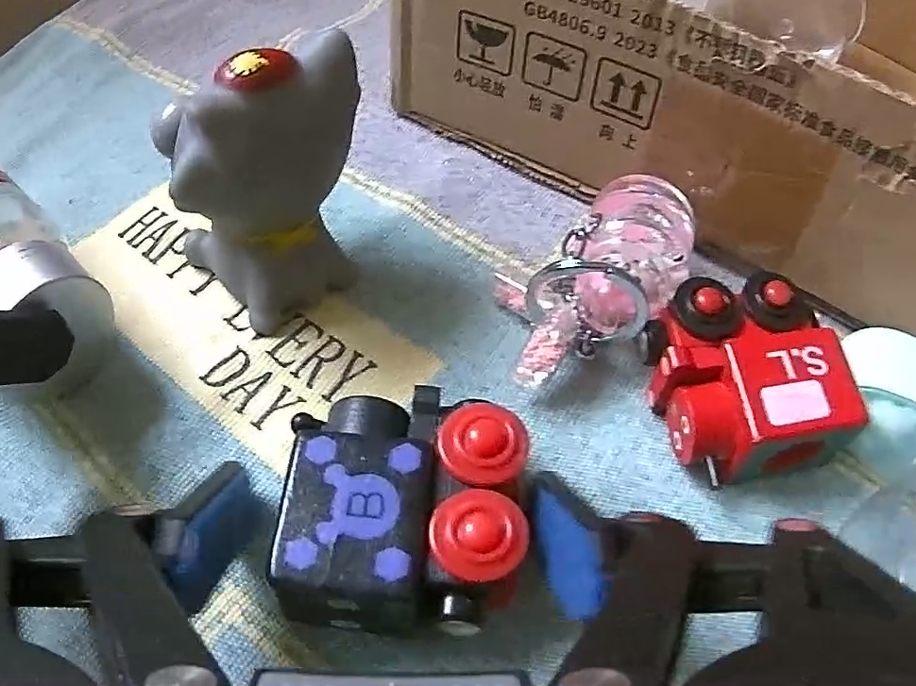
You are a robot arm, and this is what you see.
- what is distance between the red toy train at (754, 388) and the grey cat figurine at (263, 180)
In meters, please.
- Estimated: 0.128 m.
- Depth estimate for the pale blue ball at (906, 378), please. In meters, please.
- 0.161 m or so.
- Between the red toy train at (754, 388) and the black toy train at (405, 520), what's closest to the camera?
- Pretty sure it's the black toy train.
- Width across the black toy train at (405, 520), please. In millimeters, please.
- Approximately 47 mm.
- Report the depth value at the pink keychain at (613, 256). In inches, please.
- 6.8 in or so.
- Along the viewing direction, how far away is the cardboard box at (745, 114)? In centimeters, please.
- It's roughly 17.5 cm from the lens.
